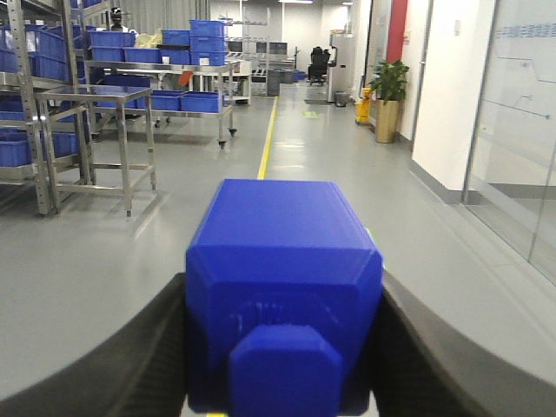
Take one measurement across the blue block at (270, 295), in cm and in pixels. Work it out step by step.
True span ≈ 4.5 cm
Edges: (187, 295), (380, 295)
Span in the image = 380 - 187 = 193 px
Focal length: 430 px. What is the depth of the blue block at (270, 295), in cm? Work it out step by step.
Distance from the camera = focal length · true span / span in the image = 430 · 4.5 / 193 = 10.0 cm
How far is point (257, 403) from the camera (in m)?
0.090
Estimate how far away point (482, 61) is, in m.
2.986
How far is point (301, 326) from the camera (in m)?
0.094
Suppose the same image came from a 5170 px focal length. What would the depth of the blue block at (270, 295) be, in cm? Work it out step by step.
Distance from the camera = focal length · true span / span in the image = 5170 · 4.5 / 193 = 120.5 cm
